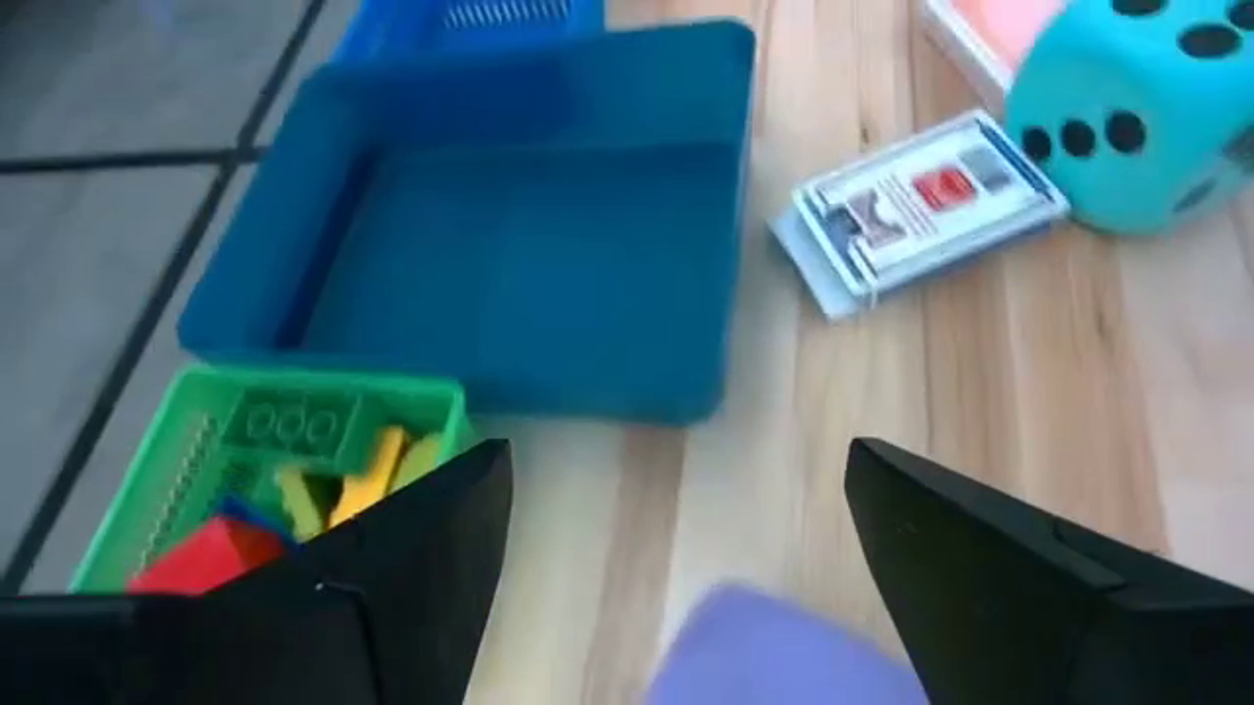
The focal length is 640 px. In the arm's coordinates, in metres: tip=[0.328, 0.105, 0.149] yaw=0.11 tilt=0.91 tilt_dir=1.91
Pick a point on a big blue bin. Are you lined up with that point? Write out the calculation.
Big blue bin: pixel (490, 255)
Spot straight below the gripper: (775, 609)
Offset right in the image ≈ -0.133 m
Offset up in the image ≈ 0.188 m
Image right, in the arm's axes = (cos(yaw), sin(yaw)) = (cos(0.11), sin(0.11)) = (0.994, 0.110)
Image up, in the arm's axes = (-sin(yaw), cos(yaw)) = (-0.110, 0.994)
Move = offset right × image right + offset up × image up = -0.133 × (0.994, 0.110) + 0.188 × (-0.110, 0.994) = (-0.153, 0.172) m
Goal = tip + move = (0.328, 0.105) + (-0.153, 0.172) = (0.175, 0.277) m
Distance to move = √((-0.153)² + 0.172²) = 0.230 m
Lined up (within 0.02 m)? 0.230 ≥ 0.02, so no
